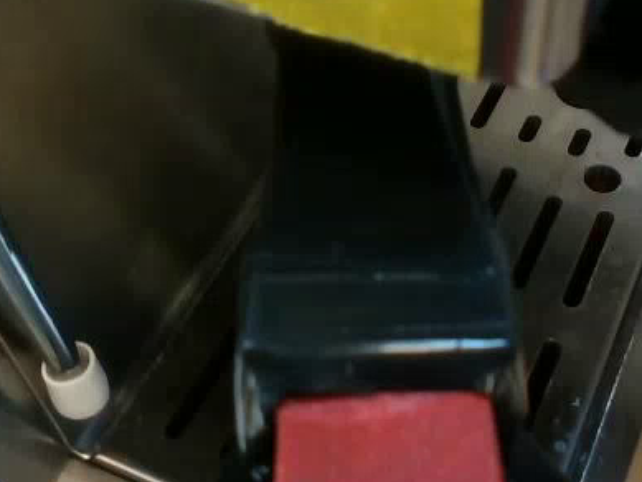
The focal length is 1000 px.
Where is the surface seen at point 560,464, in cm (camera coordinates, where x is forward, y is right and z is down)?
(24.1, 5.8, 5.4)

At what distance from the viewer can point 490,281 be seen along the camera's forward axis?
9.1 centimetres

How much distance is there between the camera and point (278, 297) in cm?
8.9

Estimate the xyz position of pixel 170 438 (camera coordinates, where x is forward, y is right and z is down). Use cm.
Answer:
(25.1, -3.8, 5.0)

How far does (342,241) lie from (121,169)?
148 millimetres

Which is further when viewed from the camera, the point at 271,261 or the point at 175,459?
the point at 175,459

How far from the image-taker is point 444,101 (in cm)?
11.1

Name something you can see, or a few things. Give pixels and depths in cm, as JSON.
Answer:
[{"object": "slotted drip tray", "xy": [590, 222], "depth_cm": 28.9}, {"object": "steam wand", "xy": [4, 273], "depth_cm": 19.2}]

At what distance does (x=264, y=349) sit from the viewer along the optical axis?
0.09 metres

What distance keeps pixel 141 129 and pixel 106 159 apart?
0.045 feet

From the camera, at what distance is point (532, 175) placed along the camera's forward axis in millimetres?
302

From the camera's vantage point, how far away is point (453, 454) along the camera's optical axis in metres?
0.09

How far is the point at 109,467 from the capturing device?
0.25m

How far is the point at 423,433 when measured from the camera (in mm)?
86

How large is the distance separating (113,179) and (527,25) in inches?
6.52

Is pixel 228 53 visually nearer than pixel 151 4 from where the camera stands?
No

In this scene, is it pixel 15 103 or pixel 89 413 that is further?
pixel 89 413

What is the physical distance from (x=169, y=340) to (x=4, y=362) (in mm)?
61
